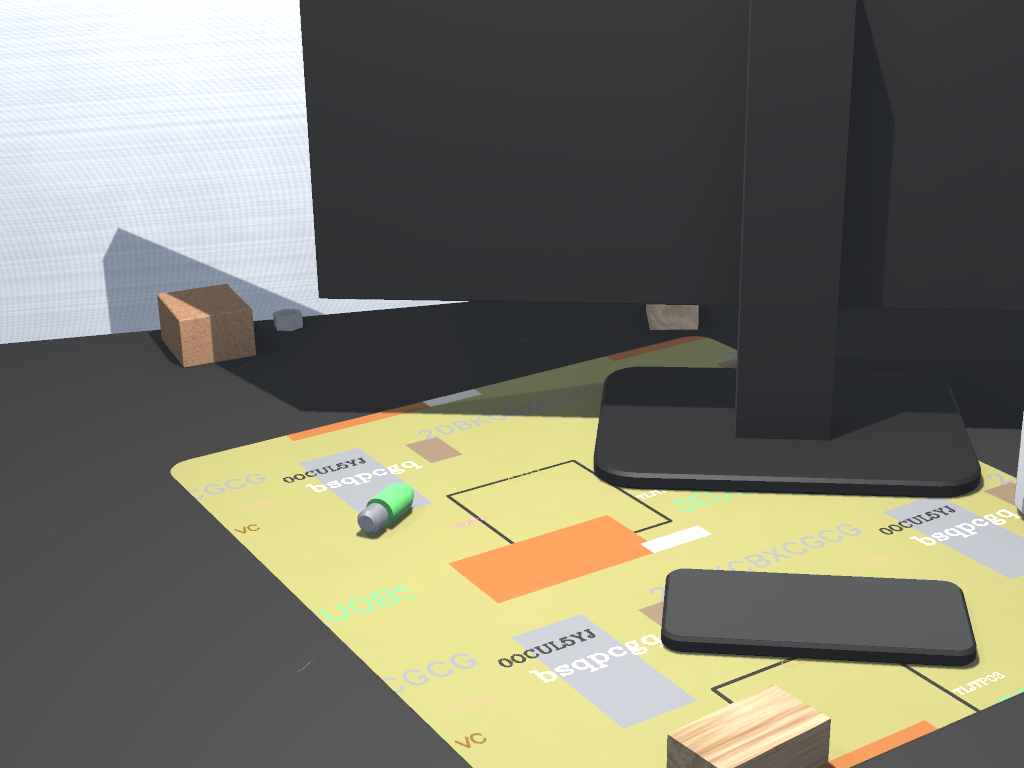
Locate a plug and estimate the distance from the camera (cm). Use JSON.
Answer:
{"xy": [386, 507], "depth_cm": 88.0}

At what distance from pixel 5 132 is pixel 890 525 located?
0.696 metres

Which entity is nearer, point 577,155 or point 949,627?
point 949,627

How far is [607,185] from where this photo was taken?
0.942 metres

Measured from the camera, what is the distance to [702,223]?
3.099 ft

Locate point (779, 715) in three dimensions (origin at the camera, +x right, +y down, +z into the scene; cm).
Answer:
(11.1, 13.7, 67.4)

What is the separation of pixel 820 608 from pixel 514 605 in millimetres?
149

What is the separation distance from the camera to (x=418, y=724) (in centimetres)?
71.1

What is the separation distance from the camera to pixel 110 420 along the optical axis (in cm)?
103.3

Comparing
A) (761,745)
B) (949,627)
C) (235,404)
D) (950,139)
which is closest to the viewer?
(761,745)

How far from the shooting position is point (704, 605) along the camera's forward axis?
785 mm

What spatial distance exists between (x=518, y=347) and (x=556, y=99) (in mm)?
255

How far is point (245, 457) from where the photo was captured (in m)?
0.975

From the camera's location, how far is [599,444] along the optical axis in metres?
0.959

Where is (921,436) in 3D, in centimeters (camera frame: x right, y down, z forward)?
(24.2, 3.1, 96.1)

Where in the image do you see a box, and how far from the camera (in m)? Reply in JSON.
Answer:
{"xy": [206, 325], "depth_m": 1.111}

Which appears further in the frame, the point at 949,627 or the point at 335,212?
the point at 335,212

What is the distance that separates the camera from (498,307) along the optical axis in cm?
122.1

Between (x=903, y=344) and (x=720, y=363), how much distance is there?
0.135m
